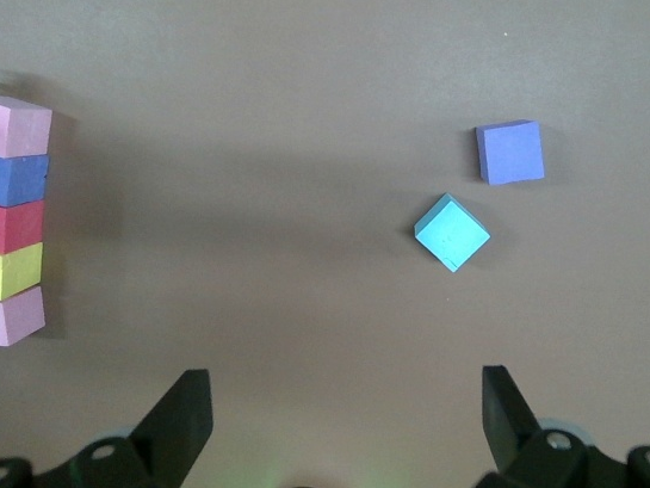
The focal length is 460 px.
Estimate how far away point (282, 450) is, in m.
0.64
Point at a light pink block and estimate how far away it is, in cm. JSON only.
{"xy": [22, 124], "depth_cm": 53.9}
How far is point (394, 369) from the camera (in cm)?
61.0
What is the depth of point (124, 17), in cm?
55.0
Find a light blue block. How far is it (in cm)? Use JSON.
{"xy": [449, 229], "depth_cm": 51.6}
